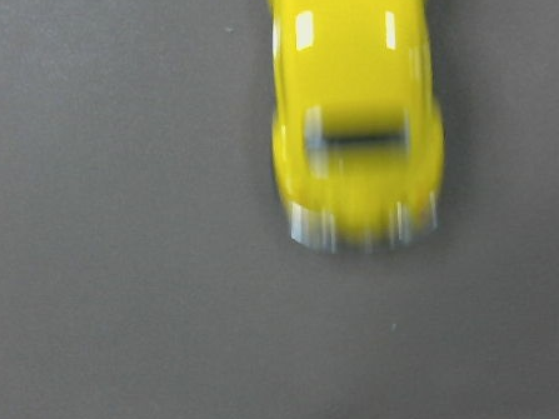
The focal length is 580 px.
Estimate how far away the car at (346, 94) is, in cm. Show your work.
Real size ≈ 4.2 cm
Endpoints: (275, 99), (431, 90)
Apparent size = √((431 - 275)² + (99 - 90)²) = 156 px
Distance from the camera = focal length · real size / apparent size = 580 · 4.2 / 156 = 15.6 cm
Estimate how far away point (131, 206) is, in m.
0.181
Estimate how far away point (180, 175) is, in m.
0.182
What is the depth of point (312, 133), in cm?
15.0
